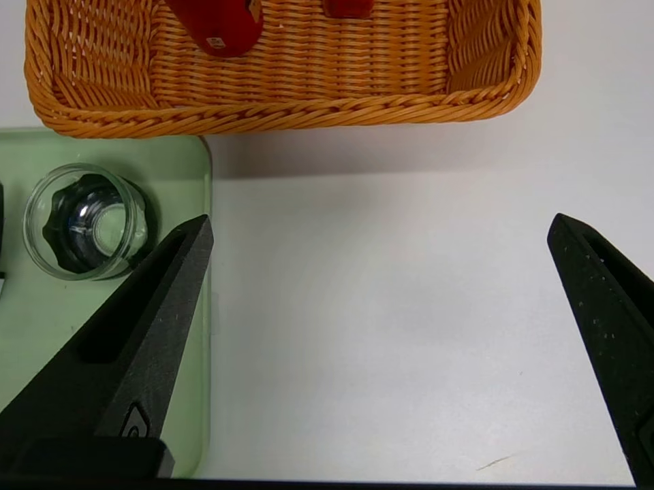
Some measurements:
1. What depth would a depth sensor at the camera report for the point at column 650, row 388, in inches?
3 in
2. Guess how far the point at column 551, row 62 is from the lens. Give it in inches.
13 in
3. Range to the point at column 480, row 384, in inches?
12 in
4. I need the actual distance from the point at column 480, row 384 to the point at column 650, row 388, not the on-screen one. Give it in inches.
10 in
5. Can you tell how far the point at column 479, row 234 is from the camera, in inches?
13 in
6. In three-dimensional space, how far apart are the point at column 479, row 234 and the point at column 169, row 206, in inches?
9 in
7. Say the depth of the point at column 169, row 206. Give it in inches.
13 in
